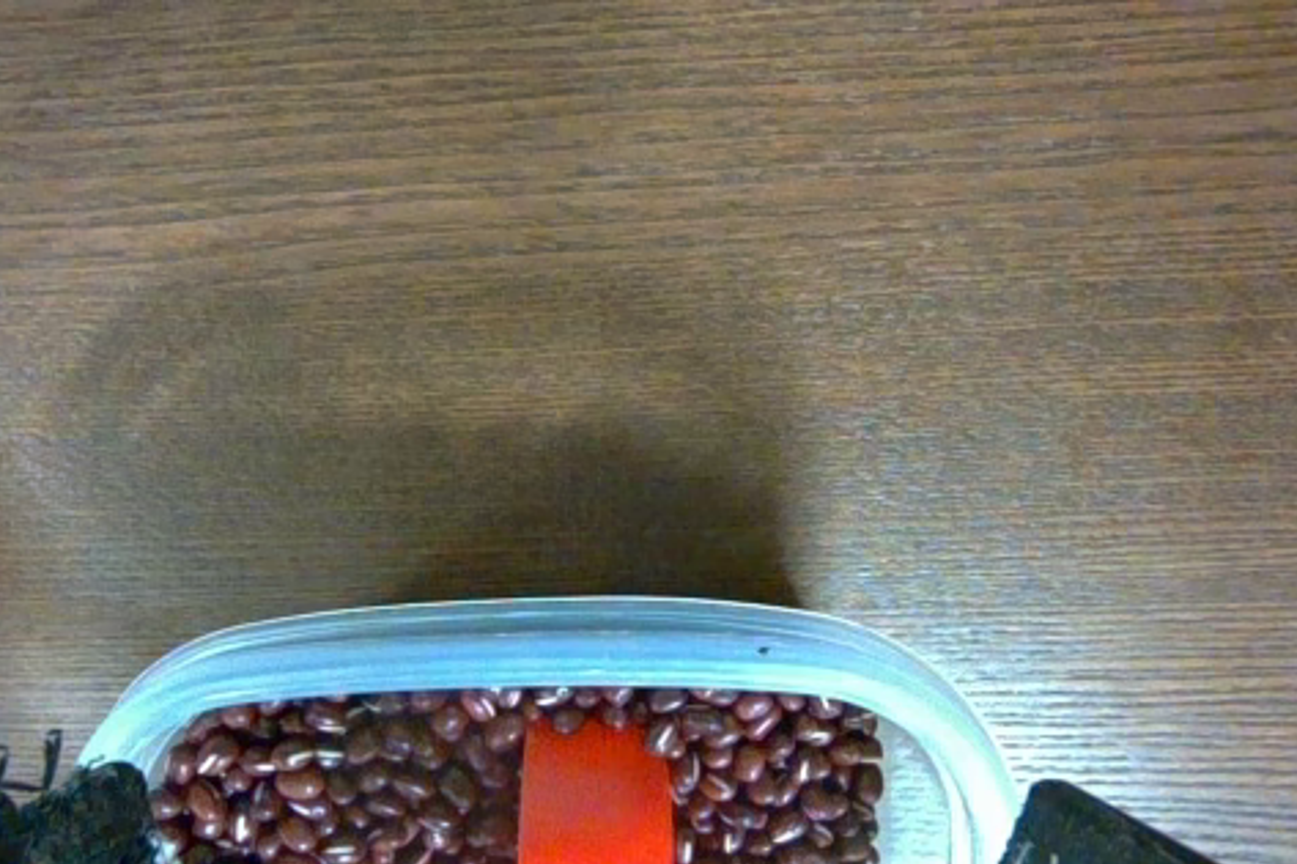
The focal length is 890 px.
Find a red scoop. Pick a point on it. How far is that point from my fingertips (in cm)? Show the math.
Where the fingertips would meet: at (590, 817), depth ~ 9.5 cm
Red scoop: at (596, 796), depth ~ 16.2 cm
Ahead = object depth - fingertip depth = 16.2 - 9.5 = 6.7 cm
Right of the fingertips ~ 0.1 cm
Down from the fingertips ~ 2.1 cm
Straight-line distance = sqrt(ahead**2 + right**2 + down**2) = sqrt(6.7**2 + 0.1**2 + 2.1**2) = 7.0 cm
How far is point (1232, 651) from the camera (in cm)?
20.7
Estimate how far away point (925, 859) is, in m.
0.22
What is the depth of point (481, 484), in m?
0.21
